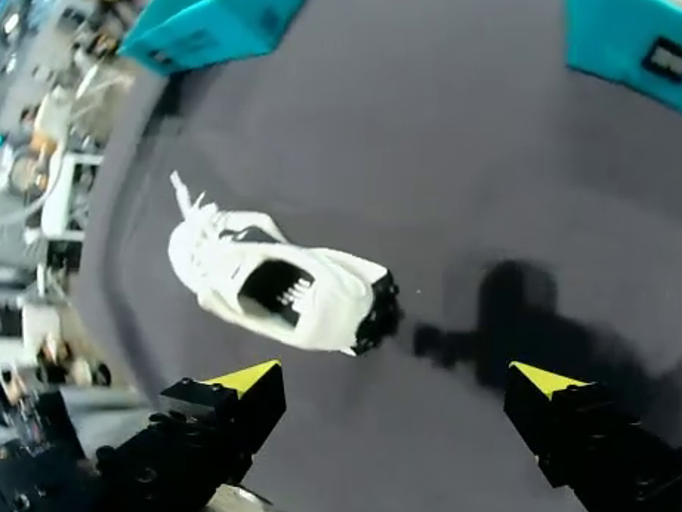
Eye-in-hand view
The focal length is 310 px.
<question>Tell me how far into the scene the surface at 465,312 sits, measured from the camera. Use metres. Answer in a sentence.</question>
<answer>The scene depth at the surface at 465,312 is 0.26 m.</answer>
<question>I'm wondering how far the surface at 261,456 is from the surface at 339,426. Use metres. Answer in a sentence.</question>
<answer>In the real scene, the surface at 339,426 and the surface at 261,456 are separated by 0.14 m, point to point.</answer>
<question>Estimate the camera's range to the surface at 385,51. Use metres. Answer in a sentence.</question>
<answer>The camera's distance to the surface at 385,51 comes out to 0.32 m.</answer>
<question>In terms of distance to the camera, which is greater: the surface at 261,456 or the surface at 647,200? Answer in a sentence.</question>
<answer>Out of the surface at 261,456 and the surface at 647,200, the one further from the camera is the surface at 261,456.</answer>
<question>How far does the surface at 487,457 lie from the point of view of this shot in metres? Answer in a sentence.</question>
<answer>The camera is separated from the surface at 487,457 by 0.24 m.</answer>
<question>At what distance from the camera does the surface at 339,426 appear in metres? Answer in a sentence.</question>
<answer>Seen from the camera, the surface at 339,426 lies at a depth of 0.31 m.</answer>
